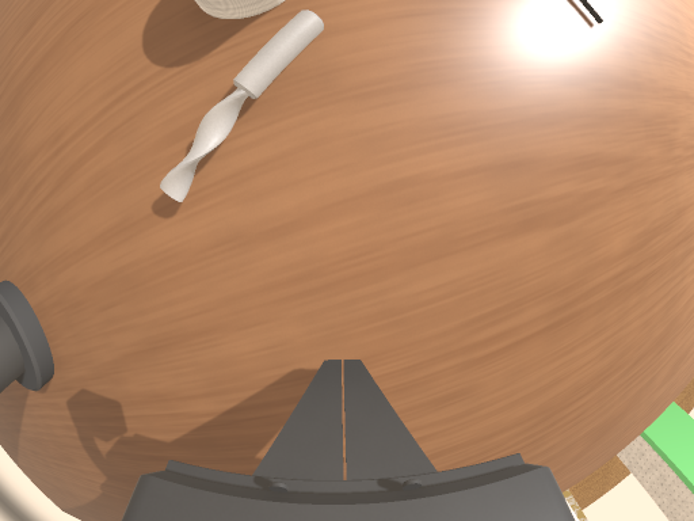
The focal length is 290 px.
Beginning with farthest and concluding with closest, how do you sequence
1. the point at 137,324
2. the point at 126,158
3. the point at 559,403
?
1. the point at 559,403
2. the point at 137,324
3. the point at 126,158

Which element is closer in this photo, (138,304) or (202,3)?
(202,3)

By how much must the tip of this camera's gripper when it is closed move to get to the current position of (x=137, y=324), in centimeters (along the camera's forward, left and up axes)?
(0.4, 10.8, 1.0)

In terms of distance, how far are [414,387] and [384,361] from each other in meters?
0.03

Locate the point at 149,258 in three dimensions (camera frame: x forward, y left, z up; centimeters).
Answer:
(11.4, 9.2, 0.1)

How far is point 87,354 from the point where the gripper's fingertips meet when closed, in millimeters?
166

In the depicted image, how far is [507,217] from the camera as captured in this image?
117 millimetres

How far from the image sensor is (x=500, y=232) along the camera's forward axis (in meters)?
0.12

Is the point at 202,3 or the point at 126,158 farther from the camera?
the point at 126,158

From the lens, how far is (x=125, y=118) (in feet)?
0.31

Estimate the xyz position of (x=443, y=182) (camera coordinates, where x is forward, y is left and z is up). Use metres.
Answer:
(0.112, -0.040, 0.032)

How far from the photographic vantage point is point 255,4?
0.08 m

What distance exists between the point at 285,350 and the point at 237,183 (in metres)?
0.08

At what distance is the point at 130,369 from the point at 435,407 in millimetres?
179

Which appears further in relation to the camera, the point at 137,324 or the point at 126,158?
the point at 137,324

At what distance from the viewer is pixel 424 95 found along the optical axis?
0.10 m

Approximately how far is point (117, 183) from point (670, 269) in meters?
0.38

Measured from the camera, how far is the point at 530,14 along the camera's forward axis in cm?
8.9

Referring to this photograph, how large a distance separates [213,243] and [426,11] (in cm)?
13.8

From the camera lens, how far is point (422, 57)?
9.7 centimetres

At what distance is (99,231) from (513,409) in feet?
0.86

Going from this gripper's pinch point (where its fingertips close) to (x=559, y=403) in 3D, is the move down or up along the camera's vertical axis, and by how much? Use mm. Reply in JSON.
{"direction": "down", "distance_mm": 62}

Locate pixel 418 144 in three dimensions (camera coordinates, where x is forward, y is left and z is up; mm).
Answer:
(107, -28, 46)

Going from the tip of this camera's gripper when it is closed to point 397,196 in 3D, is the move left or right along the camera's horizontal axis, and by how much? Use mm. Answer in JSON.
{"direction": "right", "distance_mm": 22}

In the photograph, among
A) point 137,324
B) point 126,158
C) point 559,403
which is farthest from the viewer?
point 559,403

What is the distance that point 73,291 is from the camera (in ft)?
0.38

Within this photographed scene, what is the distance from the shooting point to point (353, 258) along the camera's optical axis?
119mm
